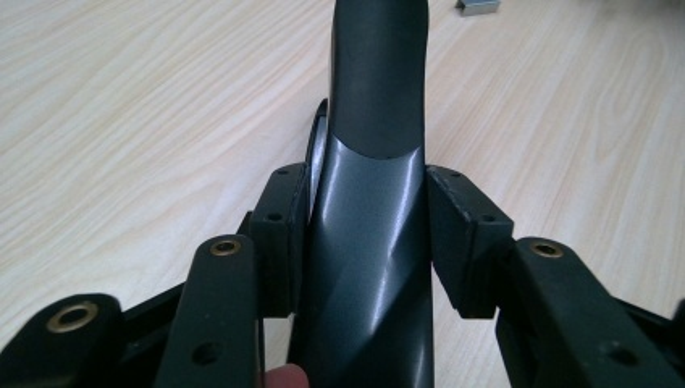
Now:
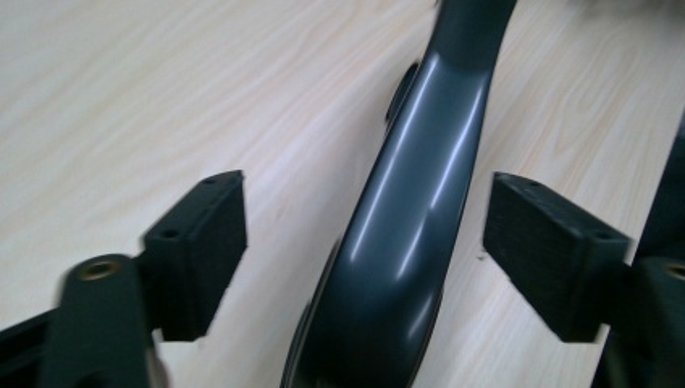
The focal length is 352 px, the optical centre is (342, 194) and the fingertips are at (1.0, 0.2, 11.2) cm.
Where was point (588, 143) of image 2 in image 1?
[630, 146]
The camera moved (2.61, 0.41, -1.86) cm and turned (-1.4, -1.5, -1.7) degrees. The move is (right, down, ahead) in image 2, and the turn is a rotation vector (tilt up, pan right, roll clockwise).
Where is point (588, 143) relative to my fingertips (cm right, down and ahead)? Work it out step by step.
Same point in image 1: (630, 146)
Lens distortion: small
With the camera's turn undone = (630, 146) rotated by (1.4, 1.5, 1.7) degrees = (648, 145)
Disparity in x = 648 - 588 = 60 px
Pixels from centre = 648 - 342 = 306 px
Depth = (focal length * move right - pixels from centre * move ahead) / disparity = (352 * 2.61 - 306 * (-1.86)) / 60 = (918.72 - (-569.16)) / 60 = 1487.88 / 60 = 24.8 cm
Right of the camera: about 17.6 cm
Down from the camera: about -3.7 cm
From the fingertips = (right, down, depth) - fingertips = (17.6, -3.7, 24.8) - (1.0, 0.2, 11.2) = (16.6, -3.9, 13.6) cm
Would the fingertips close on that exact spot? no
